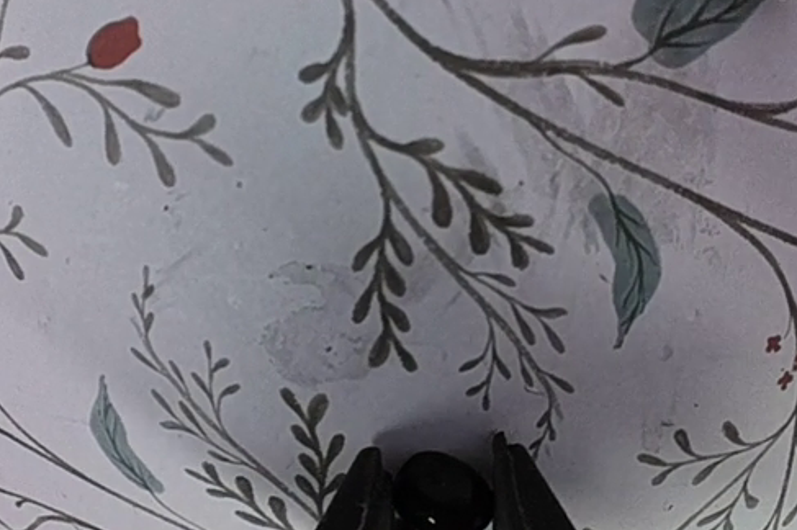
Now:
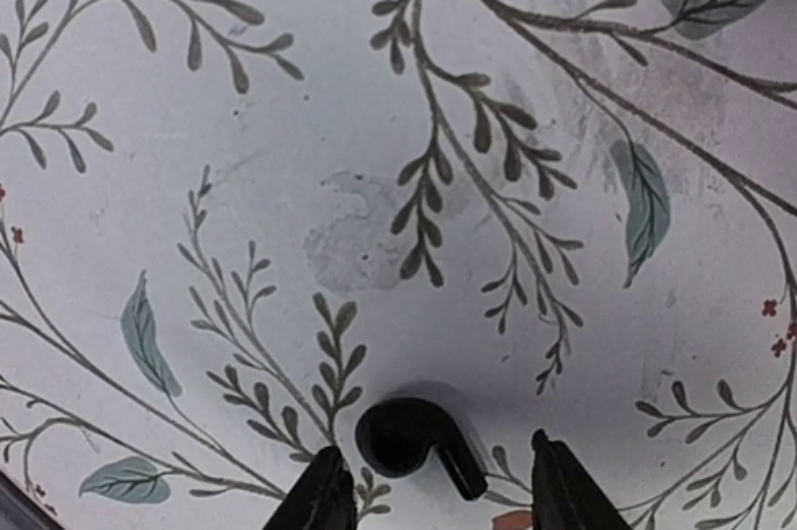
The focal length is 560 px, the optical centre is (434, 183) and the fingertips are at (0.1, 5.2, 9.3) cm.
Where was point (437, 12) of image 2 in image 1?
[374, 71]
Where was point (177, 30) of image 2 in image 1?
[90, 120]
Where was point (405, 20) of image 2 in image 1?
[337, 85]
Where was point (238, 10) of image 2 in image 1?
[150, 92]
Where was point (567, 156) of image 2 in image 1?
[539, 219]
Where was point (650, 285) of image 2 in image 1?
[643, 341]
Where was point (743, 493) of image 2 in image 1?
[756, 518]
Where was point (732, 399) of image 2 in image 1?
[738, 437]
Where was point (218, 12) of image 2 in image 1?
[130, 96]
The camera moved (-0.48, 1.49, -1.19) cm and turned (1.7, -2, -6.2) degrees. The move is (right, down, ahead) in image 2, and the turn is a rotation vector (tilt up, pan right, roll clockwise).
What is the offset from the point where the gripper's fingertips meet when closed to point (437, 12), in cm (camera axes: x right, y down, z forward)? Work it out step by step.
Same point in image 1: (374, 71)
Lens distortion: small
Without the rotation = (374, 71) rotated by (-1.7, 2, 6.2) degrees = (405, 84)
Disparity in y = 84 - 12 = 72 px
Pixels from centre = 84 - 183 = -99 px
Depth = (focal length × move down - pixels from centre × move ahead) / disparity = (560 × 1.49 - (-99) × (-1.19)) / 72 = (834.4 - 117.81) / 72 = 716.59 / 72 = 10.0 cm
Right of the camera = (x - centre x) × depth / focal length = (437 - 434) × 10.0 / 560 = 0.1 cm
Down from the camera = (y - centre y) × depth / focal length = (12 - 183) × 10.0 / 560 = -3.1 cm
Offset = (right, down, depth) - fingertips = (0.1, -3.1, 10.0) - (0.1, 5.2, 9.3) = (0.0, -8.3, 0.7) cm
Would the fingertips close on that exact spot? no
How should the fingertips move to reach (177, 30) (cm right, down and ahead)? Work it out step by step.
Same point in image 1: (90, 120)
Lens distortion: noticeable, but triangulation still works here
Without the rotation = (90, 120) rotated by (-1.7, 2, 6.2) degrees = (125, 103)
Disparity in y = 103 - 30 = 73 px
Pixels from centre = 103 - 183 = -80 px
Depth = (focal length × move down - pixels from centre × move ahead) / disparity = (560 × 1.49 - (-80) × (-1.19)) / 73 = (834.4 - 95.2) / 73 = 739.2 / 73 = 10.1 cm
Right of the camera ≈ -5.1 cm
Down from the camera ≈ -3.1 cm
Offset = (right, down, depth) - fingertips = (-5.1, -3.1, 10.1) - (0.1, 5.2, 9.3) = (-5.2, -8.3, 0.8) cm
Would the fingertips close on that exact spot? no
